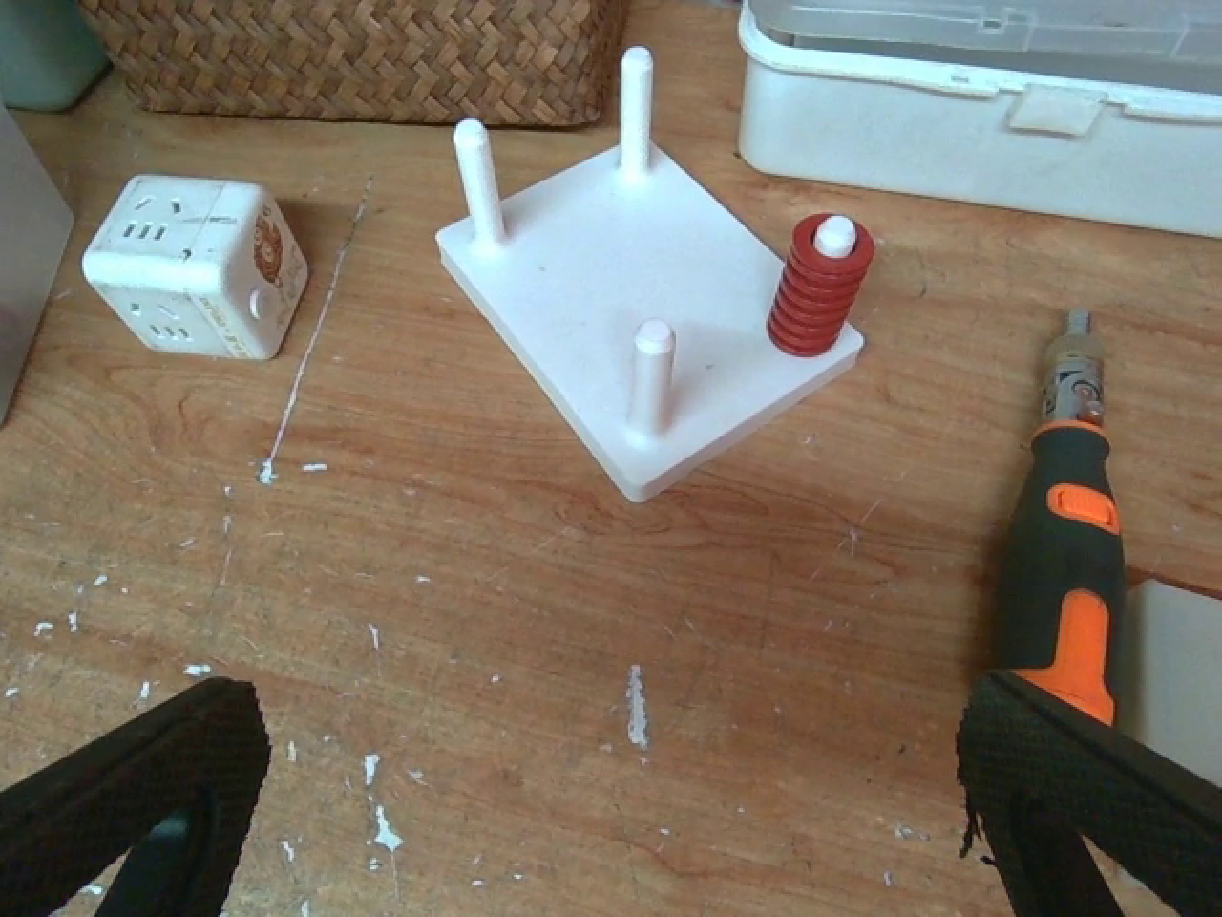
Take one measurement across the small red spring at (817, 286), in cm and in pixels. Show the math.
True size ≈ 2.7 cm
Edges: (783, 275), (854, 298)
Size in pixels = √((854 - 783)² + (298 - 275)²) = 75 px
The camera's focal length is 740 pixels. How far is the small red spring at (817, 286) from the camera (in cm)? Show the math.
Depth = focal length · true size / size in pixels = 740 · 2.7 / 75 = 26.6 cm
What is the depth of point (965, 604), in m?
0.269
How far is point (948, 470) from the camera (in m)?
0.295
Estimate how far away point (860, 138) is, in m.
0.341
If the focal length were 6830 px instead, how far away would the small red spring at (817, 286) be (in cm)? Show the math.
Depth = focal length · true size / size in pixels = 6830 · 2.7 / 75 = 245.9 cm
